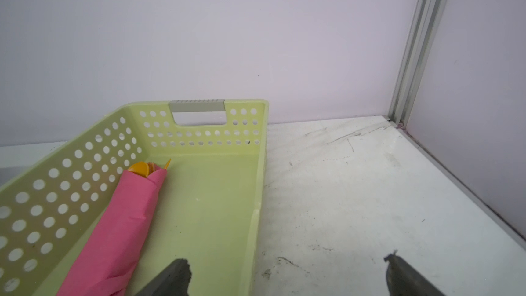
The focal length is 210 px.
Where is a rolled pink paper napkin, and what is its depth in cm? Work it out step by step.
Position in the image: (115, 227)
Edge pixels: (84, 245), (133, 272)
Apparent size = sqrt((133 - 84)**2 + (272 - 245)**2) = 56 px
True size ~ 5.0 cm
Depth = focal length * true size / apparent size = 210 * 5.0 / 56 = 18.8 cm
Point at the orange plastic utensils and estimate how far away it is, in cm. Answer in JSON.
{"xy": [143, 169], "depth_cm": 27.2}
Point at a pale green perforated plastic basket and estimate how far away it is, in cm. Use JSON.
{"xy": [74, 176], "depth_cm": 21.9}
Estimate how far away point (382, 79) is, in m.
0.428
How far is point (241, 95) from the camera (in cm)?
40.9
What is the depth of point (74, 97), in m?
0.375
